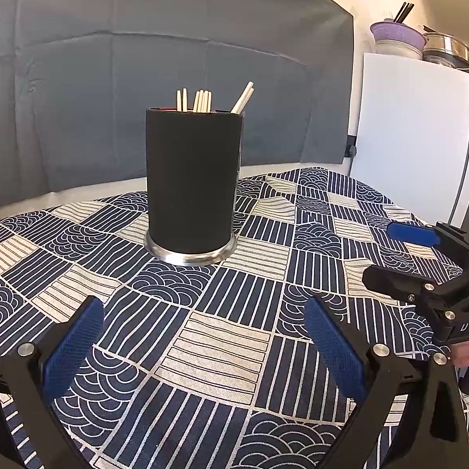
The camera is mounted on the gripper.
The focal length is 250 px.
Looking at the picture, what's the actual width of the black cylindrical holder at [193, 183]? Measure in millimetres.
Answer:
95 millimetres
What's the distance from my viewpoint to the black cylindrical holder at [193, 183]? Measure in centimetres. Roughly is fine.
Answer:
24 centimetres
